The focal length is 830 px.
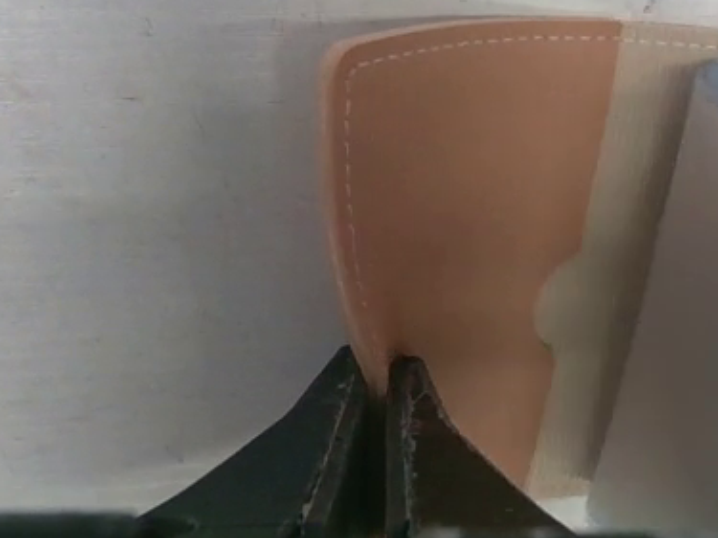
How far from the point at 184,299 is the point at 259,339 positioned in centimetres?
1.5

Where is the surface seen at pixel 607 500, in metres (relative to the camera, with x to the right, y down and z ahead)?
(0.056, 0.052, 0.181)

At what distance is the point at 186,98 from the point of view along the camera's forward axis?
4.82 inches

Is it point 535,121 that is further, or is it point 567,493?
point 567,493

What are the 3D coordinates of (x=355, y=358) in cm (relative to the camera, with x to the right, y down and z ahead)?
(0.0, 1.5, 13.7)

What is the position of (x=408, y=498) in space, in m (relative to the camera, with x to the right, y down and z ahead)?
(0.005, 0.023, 0.081)

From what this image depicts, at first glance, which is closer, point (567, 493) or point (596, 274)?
point (596, 274)

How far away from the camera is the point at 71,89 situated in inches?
4.64

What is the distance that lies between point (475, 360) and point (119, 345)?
0.065 meters

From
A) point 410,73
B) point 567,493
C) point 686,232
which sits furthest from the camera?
point 567,493

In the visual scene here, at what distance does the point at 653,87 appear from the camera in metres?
0.142

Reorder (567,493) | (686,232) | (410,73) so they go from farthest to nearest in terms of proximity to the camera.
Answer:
(567,493) → (686,232) → (410,73)

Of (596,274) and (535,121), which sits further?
(596,274)

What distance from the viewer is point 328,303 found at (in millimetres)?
146

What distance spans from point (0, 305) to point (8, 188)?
0.064 feet

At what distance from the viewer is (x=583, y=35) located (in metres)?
0.134

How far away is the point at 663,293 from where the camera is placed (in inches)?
6.13

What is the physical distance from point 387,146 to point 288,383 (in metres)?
0.048

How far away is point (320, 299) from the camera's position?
14.5cm

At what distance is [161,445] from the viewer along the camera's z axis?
150mm

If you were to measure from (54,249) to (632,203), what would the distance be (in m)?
0.101

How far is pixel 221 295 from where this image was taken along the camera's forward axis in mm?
139
